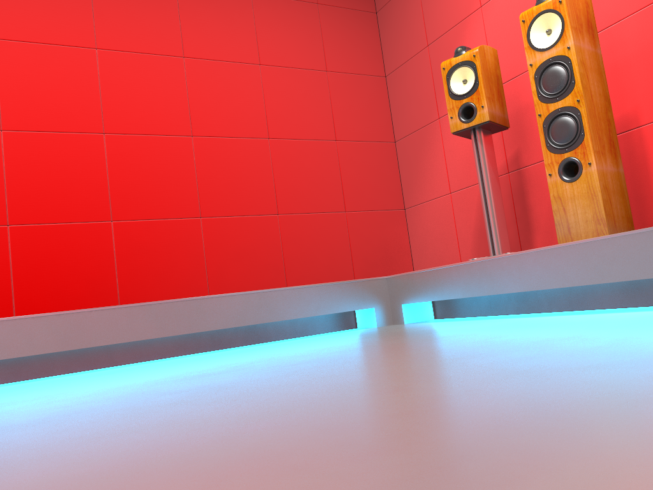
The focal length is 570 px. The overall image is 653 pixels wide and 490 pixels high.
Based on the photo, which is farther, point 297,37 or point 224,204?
point 297,37

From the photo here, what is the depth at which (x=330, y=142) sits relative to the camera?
12.7 feet

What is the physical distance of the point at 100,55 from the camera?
3224 millimetres

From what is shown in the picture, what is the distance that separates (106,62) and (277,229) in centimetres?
138

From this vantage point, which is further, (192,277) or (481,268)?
(192,277)

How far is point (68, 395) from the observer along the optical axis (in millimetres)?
1462

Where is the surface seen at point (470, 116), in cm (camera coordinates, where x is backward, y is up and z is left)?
(-293, 67, -75)

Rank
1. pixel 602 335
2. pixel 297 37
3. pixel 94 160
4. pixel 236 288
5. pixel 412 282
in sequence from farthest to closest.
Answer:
pixel 297 37 → pixel 236 288 → pixel 94 160 → pixel 412 282 → pixel 602 335

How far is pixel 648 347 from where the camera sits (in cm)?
100

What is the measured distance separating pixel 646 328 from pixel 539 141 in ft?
6.28

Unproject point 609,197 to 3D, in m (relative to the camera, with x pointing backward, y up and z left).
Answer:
(-2.17, 0.18, -1.08)

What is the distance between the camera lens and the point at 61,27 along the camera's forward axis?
315 cm

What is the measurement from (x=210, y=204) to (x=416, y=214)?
1442 millimetres

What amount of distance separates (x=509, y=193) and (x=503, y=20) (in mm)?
967

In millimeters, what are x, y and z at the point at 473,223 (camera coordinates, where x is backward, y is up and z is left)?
(-3478, 131, -904)

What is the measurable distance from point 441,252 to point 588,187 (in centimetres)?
163

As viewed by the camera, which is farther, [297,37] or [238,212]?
[297,37]

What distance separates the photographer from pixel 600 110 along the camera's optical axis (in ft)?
7.34

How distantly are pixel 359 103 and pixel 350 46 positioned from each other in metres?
0.42

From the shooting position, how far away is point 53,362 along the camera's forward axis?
235 cm

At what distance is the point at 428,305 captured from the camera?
2922 millimetres

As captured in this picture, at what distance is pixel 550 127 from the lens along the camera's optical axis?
2.28m

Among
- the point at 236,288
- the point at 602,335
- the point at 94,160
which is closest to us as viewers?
the point at 602,335
